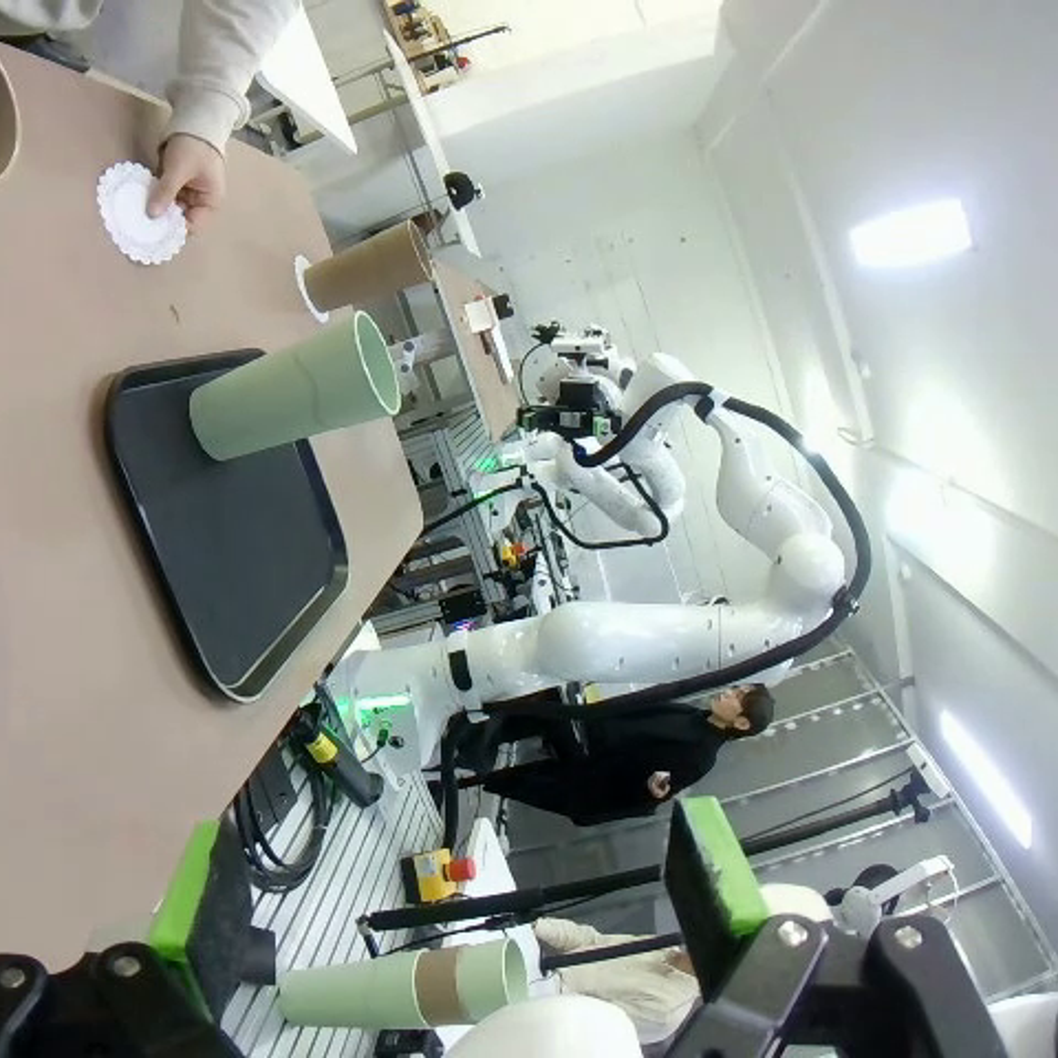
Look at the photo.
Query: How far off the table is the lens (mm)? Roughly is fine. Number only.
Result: 316
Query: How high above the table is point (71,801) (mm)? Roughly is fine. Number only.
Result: 0
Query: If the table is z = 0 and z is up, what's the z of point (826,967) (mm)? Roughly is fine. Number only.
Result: 329
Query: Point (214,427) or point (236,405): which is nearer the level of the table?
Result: point (214,427)
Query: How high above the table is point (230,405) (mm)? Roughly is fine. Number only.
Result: 47
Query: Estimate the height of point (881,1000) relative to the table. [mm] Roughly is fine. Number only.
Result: 336
